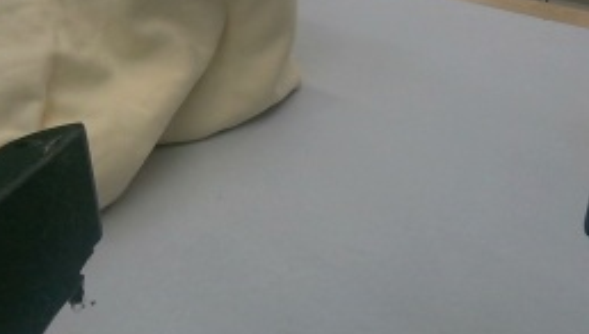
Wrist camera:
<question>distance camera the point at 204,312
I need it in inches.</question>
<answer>About 7.2 inches</answer>
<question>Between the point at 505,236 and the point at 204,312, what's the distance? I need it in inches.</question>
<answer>About 5.0 inches</answer>
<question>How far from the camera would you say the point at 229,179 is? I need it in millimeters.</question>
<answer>About 240 millimeters</answer>
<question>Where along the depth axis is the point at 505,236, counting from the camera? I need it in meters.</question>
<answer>About 0.209 meters</answer>
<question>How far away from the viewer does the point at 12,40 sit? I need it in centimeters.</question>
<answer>About 20.2 centimeters</answer>
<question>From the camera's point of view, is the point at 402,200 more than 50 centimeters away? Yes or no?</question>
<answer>No</answer>
